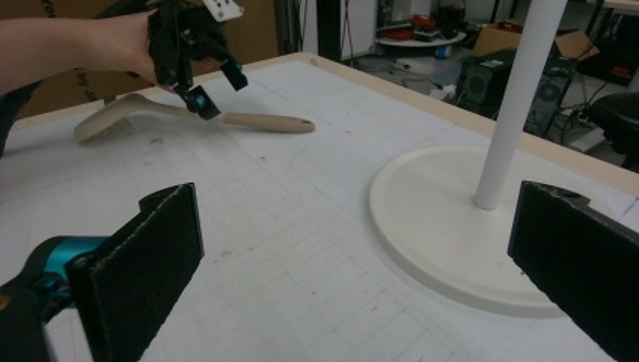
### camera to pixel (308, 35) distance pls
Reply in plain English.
It's roughly 1.619 m from the lens.

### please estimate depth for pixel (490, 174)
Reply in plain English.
About 0.269 m.

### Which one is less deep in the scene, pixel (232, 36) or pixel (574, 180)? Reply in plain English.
Pretty sure it's pixel (574, 180).

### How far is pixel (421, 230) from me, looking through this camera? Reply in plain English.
Depth: 0.267 m.

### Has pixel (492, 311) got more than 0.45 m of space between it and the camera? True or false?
false

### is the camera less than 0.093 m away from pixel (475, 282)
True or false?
false

